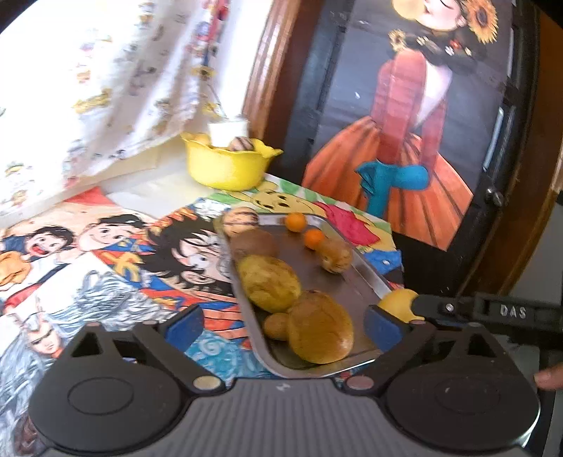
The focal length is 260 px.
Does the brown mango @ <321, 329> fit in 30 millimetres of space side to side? No
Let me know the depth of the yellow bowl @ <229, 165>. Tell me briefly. Looking through the camera, the yellow bowl @ <229, 165> is about 470 millimetres away.
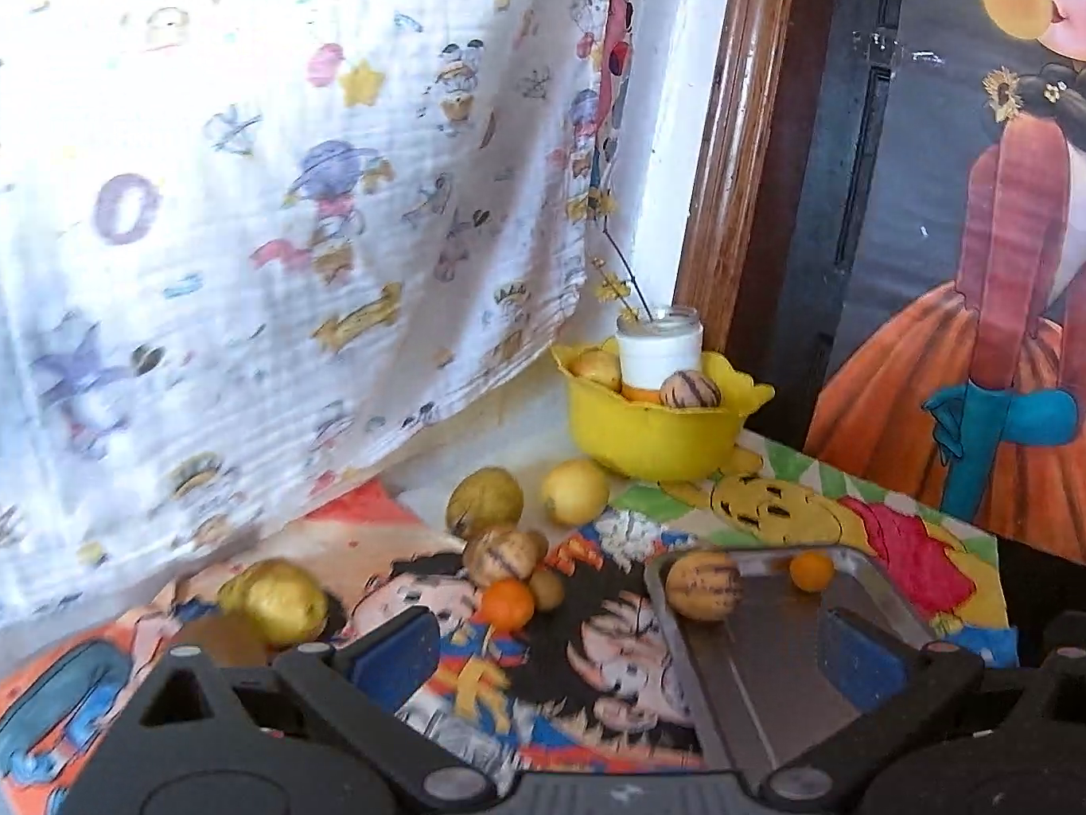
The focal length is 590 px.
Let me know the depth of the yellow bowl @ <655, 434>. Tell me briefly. Looking through the camera, the yellow bowl @ <655, 434> is about 517 millimetres away.
